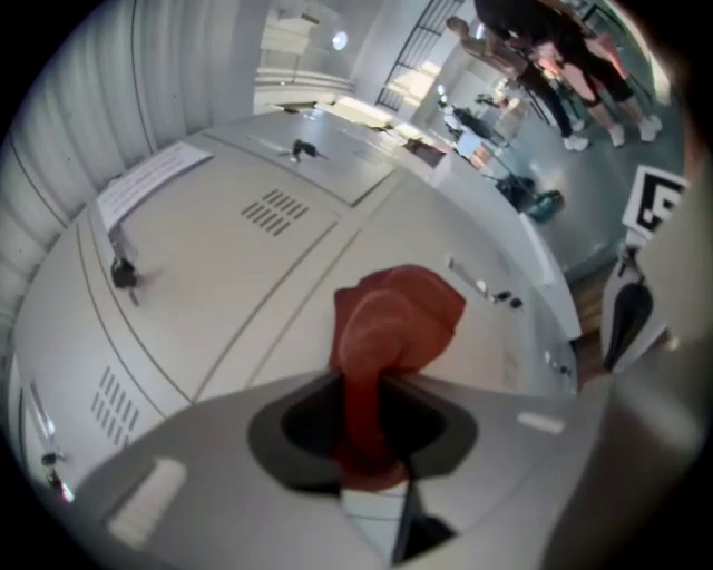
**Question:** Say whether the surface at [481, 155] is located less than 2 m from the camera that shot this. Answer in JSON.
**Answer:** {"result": false}

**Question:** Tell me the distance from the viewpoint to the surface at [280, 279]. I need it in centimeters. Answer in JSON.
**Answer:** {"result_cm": 15.6}

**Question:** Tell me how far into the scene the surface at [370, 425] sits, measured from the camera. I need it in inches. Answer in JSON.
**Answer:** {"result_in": 3.5}

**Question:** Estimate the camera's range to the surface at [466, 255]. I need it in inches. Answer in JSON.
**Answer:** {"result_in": 11.8}

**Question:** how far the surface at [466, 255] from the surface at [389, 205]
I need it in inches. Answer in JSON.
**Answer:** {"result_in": 7.2}

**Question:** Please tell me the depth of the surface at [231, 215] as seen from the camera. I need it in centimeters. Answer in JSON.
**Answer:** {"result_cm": 16.5}

